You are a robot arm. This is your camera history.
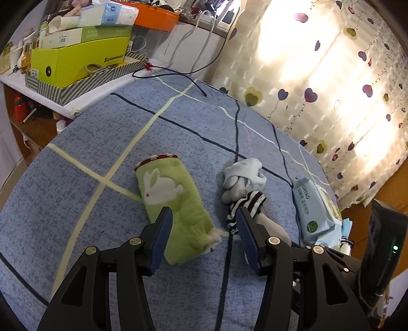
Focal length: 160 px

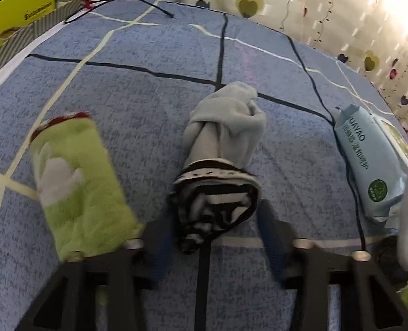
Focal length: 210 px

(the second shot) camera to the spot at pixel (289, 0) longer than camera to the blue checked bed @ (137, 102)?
Yes.
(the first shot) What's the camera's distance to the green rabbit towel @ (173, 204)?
5.7 in.
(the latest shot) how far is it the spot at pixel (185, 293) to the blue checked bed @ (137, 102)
6.2 in.
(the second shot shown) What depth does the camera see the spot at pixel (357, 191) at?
7.2 in.
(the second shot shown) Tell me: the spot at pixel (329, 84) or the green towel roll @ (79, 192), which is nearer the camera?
The green towel roll @ (79, 192).
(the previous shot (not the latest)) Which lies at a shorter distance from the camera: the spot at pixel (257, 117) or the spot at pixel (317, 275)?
The spot at pixel (317, 275).
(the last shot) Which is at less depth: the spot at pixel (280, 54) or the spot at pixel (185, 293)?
The spot at pixel (185, 293).
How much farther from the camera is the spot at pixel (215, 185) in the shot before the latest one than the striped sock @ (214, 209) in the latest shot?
4.7 in.
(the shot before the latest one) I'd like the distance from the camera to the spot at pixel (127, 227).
5.3 in.
